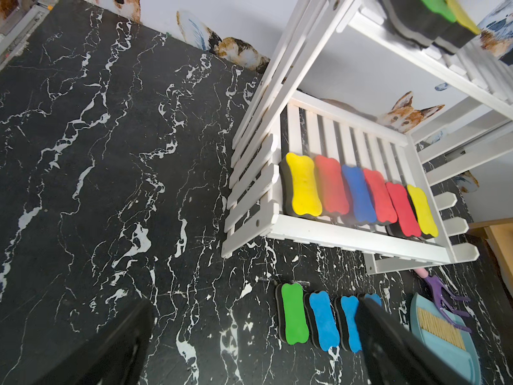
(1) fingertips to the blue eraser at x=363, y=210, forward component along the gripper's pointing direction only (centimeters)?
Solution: 15.1cm in the pointing direction.
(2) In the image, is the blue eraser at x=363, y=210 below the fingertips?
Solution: No.
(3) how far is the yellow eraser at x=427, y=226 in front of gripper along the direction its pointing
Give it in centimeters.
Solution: About 17.4cm, forward only.
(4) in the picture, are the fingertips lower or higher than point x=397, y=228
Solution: The fingertips are lower in the picture.
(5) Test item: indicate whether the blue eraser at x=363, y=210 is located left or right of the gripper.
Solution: I'd say right.
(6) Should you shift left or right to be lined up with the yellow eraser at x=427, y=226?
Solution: I'm going with right.
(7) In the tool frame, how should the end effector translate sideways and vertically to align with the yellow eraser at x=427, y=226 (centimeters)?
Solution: The gripper should go 23.2cm to the right and 8.6cm down.
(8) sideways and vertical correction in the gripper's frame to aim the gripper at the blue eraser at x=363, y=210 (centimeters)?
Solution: The sideways and vertical offset from the gripper's axis to the blue eraser at x=363, y=210 is 12.7cm to the right and 4.8cm down.
